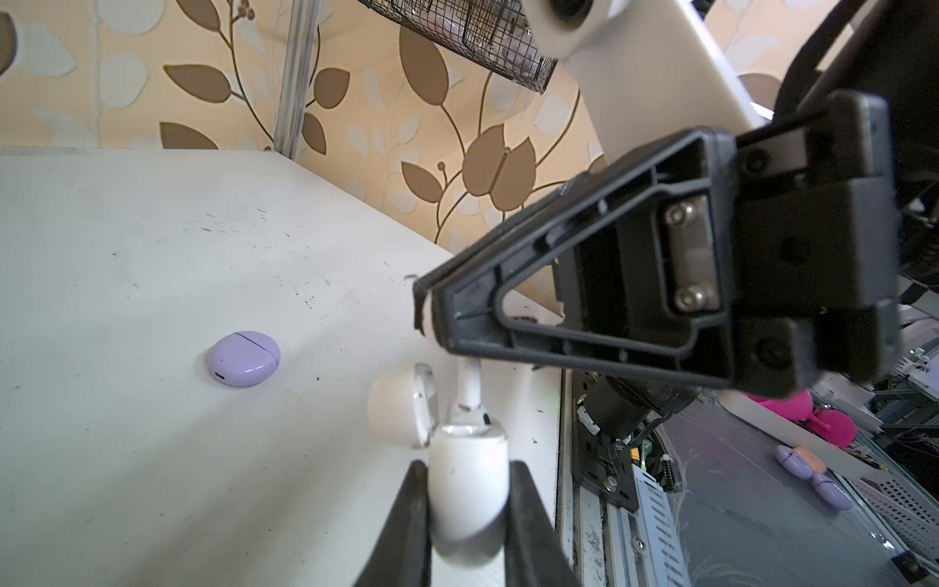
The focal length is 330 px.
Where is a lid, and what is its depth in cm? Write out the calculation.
Location: (398, 412)
Edges: (366, 413), (437, 403)
Size in the image = √((437 − 366)² + (413 − 403)²) = 72 px
Physical size ≈ 1.9 cm
Distance from the camera = focal length × physical size / size in the image = 330 × 1.9 / 72 = 8.7 cm
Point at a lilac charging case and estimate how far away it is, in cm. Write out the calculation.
Location: (243, 358)
Edges: (242, 331), (242, 387)
Size in the image = 387 − 331 = 56 px
Physical size ≈ 4.5 cm
Distance from the camera = focal length × physical size / size in the image = 330 × 4.5 / 56 = 26.5 cm
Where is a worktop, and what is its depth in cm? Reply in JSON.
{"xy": [127, 254], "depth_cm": 32.4}
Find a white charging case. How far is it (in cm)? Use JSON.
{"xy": [467, 507], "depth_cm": 7.3}
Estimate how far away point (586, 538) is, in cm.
28.7
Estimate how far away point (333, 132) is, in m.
0.736
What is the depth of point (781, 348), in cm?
8.1
